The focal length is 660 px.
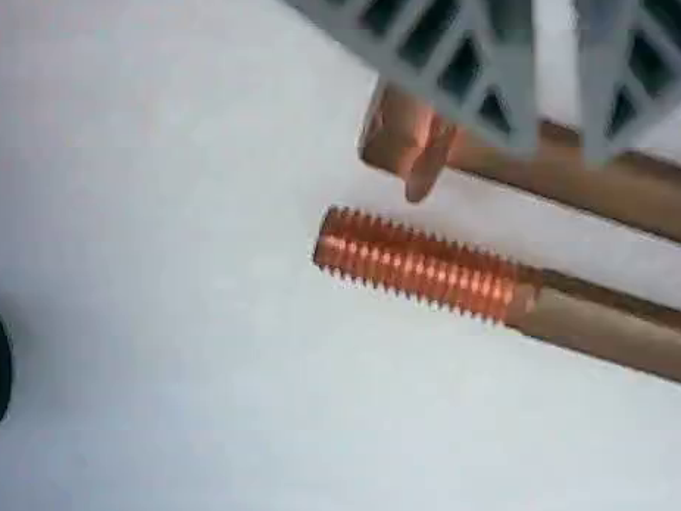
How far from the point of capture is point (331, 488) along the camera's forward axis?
16.9 cm

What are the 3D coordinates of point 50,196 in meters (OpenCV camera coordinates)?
(-0.088, -0.018, 0.206)

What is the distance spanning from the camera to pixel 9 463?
17.2 centimetres

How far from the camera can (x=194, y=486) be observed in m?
0.17

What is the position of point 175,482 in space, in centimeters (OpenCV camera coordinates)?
(-4.2, 5.8, 16.9)

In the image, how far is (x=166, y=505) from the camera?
0.545 ft

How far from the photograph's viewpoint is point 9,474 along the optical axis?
17.0 centimetres

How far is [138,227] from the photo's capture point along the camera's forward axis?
8.12 inches

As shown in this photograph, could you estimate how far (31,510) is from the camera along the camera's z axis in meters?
0.17

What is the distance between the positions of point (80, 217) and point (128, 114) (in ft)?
0.12

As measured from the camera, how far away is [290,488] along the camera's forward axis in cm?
16.9

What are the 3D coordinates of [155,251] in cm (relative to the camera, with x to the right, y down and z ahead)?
(-5.7, -0.1, 20.5)

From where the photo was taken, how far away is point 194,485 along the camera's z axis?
16.9 cm
